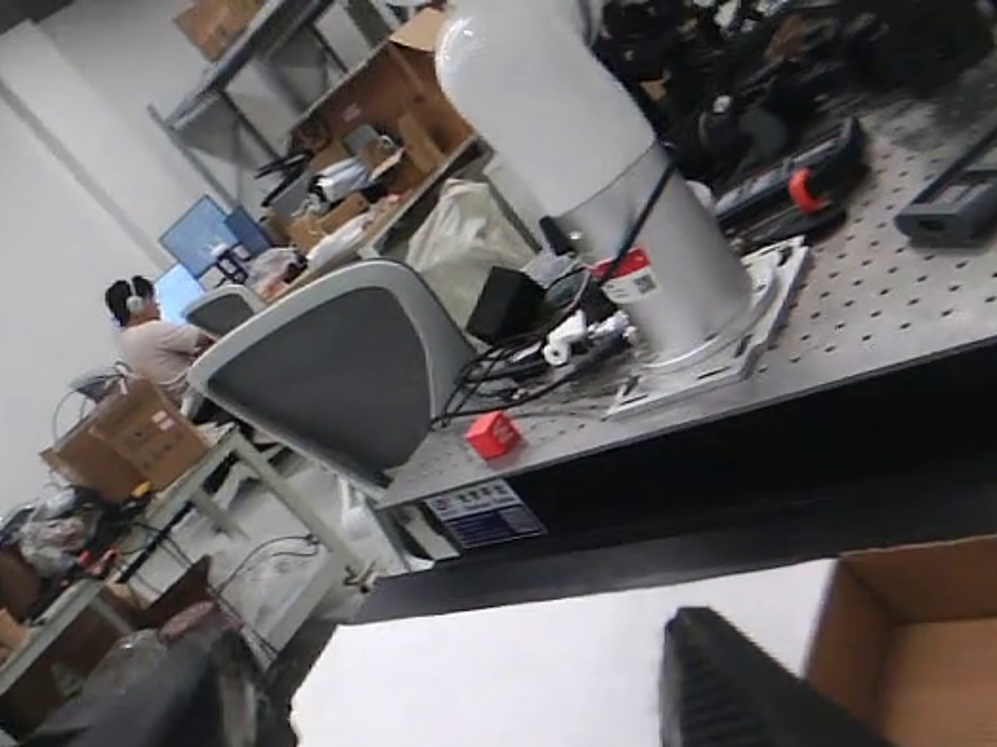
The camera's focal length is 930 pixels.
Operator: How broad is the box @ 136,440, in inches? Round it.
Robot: About 13 in
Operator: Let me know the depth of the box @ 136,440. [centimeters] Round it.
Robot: About 243 cm
